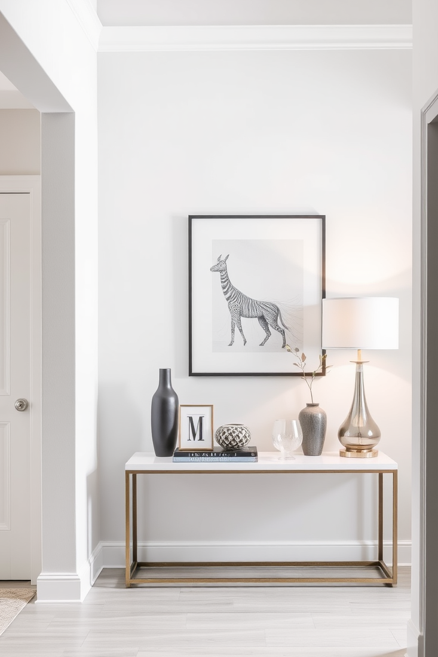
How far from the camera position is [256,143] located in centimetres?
379

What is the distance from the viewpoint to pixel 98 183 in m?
3.79

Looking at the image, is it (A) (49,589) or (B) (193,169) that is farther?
(B) (193,169)

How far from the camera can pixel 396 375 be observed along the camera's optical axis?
148 inches

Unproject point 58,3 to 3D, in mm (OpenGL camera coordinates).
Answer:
(-696, 1410, -2979)

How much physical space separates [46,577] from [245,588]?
100 centimetres

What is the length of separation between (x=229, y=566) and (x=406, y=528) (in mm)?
1025

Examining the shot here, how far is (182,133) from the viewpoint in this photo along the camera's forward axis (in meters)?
3.80

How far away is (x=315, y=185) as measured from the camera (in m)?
3.78

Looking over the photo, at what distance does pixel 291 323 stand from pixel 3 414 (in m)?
1.70

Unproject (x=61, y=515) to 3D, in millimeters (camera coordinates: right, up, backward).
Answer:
(-763, -905, -3186)

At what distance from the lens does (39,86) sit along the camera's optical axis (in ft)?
9.54

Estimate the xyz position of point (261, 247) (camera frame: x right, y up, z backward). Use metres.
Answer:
(0.24, 0.45, -3.75)

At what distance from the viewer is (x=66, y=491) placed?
3.20m

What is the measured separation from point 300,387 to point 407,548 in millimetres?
1098

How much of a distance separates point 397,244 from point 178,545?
2092 mm

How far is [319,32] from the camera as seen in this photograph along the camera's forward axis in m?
3.76

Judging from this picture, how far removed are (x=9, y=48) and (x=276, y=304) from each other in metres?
1.88

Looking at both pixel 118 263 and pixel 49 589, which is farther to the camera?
pixel 118 263

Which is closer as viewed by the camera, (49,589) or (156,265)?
(49,589)

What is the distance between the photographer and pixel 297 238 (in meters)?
3.75
